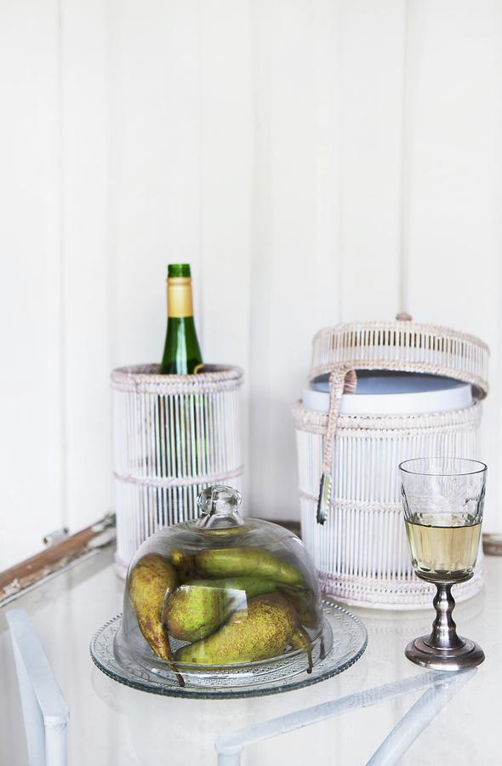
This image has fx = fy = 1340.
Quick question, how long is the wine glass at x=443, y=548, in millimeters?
The span of the wine glass at x=443, y=548 along its longest direction is 178 millimeters.
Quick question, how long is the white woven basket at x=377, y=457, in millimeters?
The span of the white woven basket at x=377, y=457 along its longest direction is 265 millimeters.
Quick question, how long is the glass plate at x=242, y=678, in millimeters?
The span of the glass plate at x=242, y=678 along its longest direction is 203 millimeters.
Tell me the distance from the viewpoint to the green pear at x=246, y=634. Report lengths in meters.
The green pear at x=246, y=634 sits 1.062 meters from the camera.
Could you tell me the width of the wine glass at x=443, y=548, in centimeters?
The true width of the wine glass at x=443, y=548 is 5.7 centimeters.
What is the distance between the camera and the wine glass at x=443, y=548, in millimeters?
The wine glass at x=443, y=548 lies at roughly 1108 millimeters from the camera.
